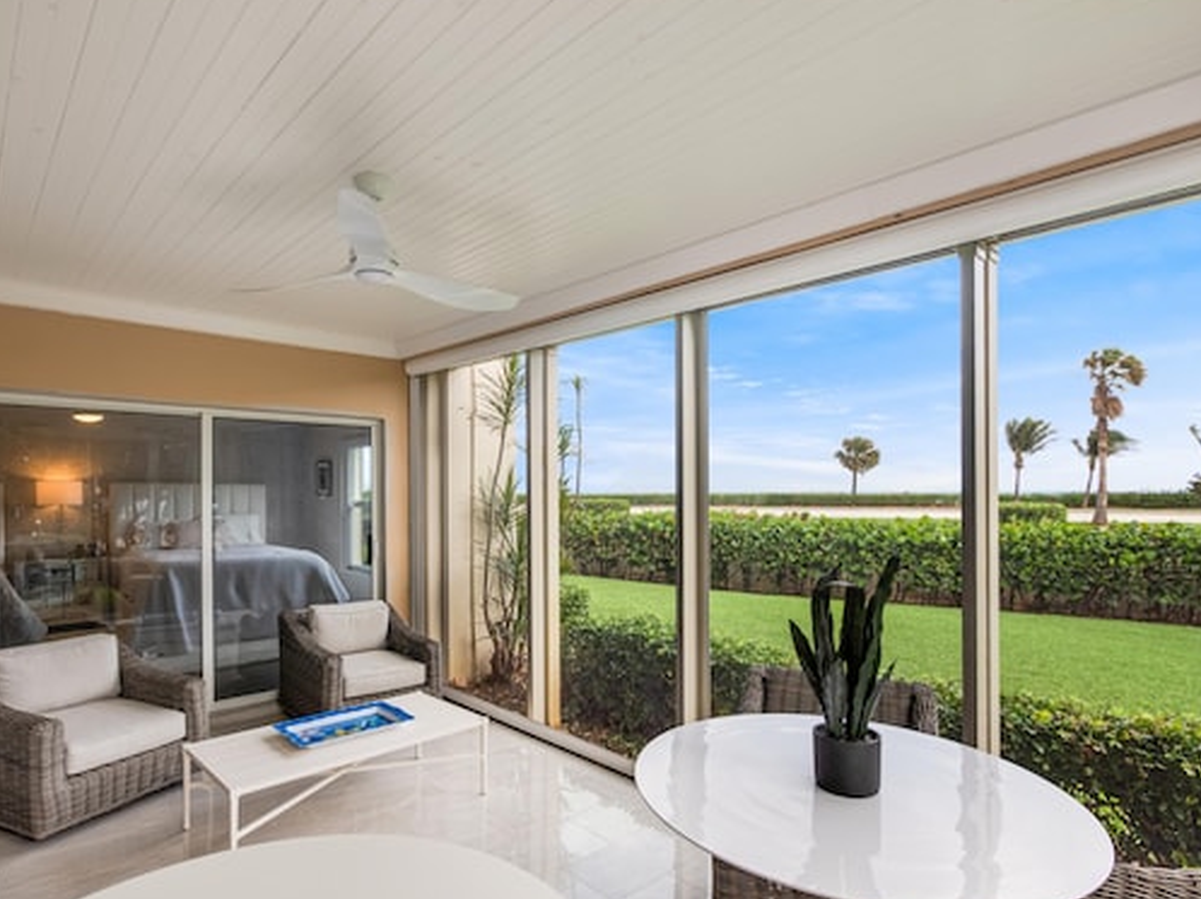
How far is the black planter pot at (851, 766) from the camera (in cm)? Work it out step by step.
Endpoints: (868, 731), (867, 798)
Actual size: about 16.0 cm
Size in pixels = sqrt((868 - 867)^2 + (798 - 731)^2) = 67 px
Focal length: about 680 px
Depth = focal length * actual size / size in pixels = 680 * 16.0 / 67 = 162.4 cm
